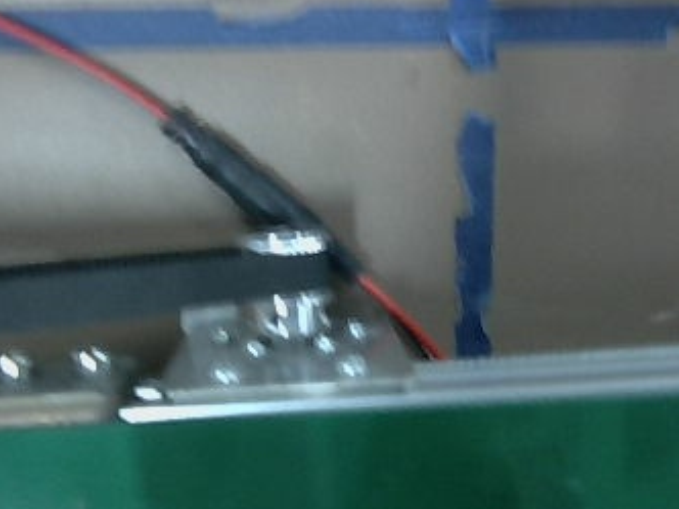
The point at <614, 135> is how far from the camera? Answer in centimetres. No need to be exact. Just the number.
24
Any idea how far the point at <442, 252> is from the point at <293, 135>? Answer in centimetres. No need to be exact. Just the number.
5
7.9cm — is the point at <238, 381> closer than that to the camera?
No
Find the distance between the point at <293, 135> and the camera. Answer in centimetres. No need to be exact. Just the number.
24
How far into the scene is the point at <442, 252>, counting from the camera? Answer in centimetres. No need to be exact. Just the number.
25
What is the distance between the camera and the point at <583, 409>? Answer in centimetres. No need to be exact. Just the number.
18
